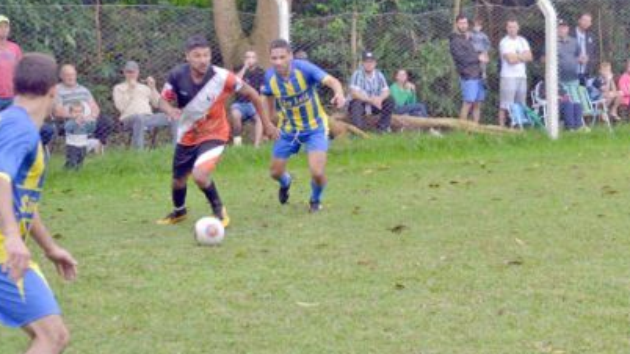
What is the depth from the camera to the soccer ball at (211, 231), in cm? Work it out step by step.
Edge pixels: (194, 231), (225, 231)
Physical span parallel to the image plane ≈ 24.8 cm
Apparent span = 225 − 194 = 31 px
Focal length ≈ 1230 px
Distance from the camera = focal length × physical span ÷ apparent span = 1230 × 24.8 ÷ 31 = 984.0 cm
